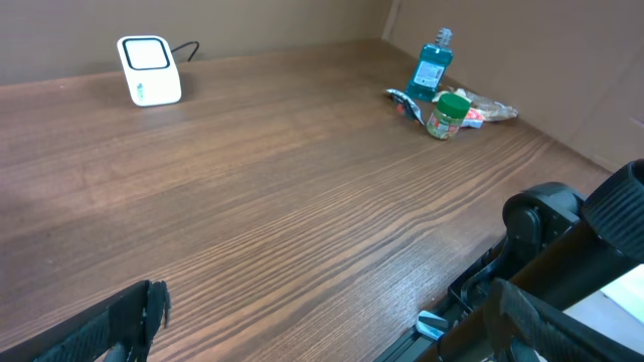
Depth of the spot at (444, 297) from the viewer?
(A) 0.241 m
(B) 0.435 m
(B) 0.435 m
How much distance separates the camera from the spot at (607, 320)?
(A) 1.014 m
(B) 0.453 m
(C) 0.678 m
(B) 0.453 m
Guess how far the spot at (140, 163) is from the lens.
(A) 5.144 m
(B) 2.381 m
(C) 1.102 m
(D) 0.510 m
(D) 0.510 m
